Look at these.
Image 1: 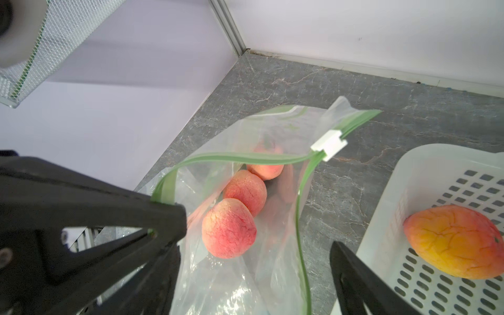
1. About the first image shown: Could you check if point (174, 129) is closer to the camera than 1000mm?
Yes
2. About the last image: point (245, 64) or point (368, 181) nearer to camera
Point (368, 181)
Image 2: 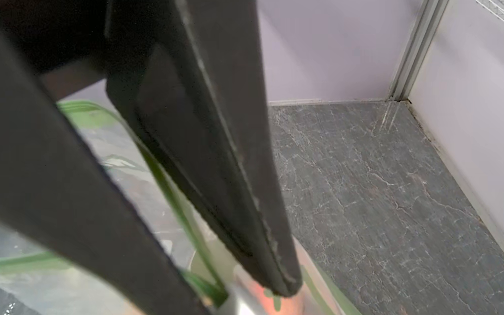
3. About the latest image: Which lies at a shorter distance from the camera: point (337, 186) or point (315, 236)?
Point (315, 236)
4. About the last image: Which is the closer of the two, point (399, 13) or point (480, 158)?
Point (480, 158)
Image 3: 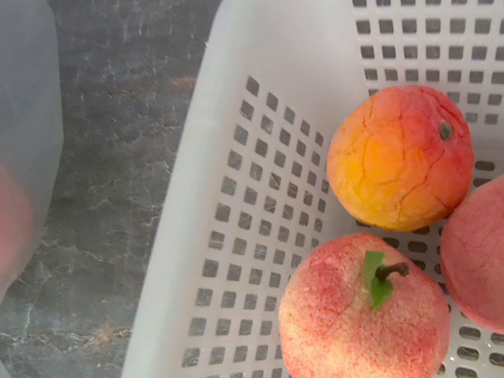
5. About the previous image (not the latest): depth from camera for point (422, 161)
582mm
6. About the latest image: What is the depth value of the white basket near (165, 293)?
157mm
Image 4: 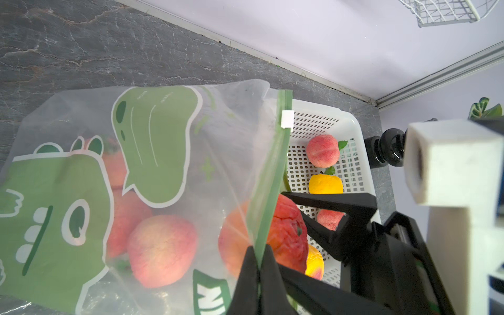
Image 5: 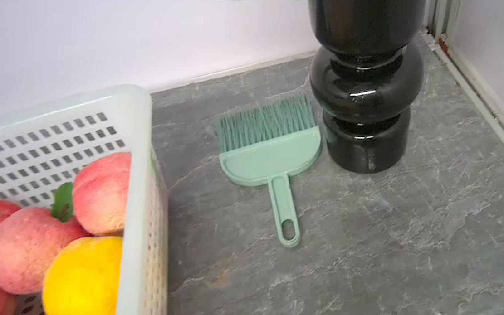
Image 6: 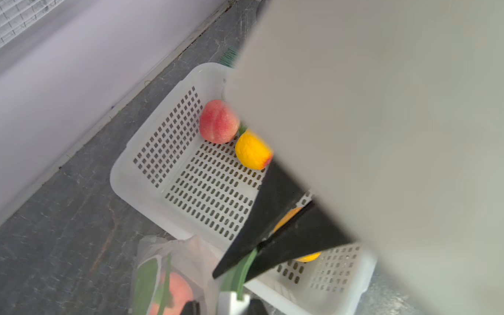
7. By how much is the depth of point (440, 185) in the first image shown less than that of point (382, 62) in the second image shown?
507mm
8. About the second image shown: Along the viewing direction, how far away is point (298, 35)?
647mm
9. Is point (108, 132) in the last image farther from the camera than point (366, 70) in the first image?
Yes
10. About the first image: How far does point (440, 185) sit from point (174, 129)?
620mm
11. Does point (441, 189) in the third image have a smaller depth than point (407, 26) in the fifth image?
Yes
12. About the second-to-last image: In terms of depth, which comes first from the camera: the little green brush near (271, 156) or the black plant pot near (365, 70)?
The black plant pot
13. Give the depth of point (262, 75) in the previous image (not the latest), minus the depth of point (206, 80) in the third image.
304mm
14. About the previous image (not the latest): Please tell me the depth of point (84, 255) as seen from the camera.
253mm
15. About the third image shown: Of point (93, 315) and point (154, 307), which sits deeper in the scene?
Point (93, 315)
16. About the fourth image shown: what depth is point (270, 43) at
447mm
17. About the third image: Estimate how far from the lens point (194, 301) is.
162mm
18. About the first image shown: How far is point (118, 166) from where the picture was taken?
514mm
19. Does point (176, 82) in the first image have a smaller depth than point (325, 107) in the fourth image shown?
No
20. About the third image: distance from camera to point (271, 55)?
186mm
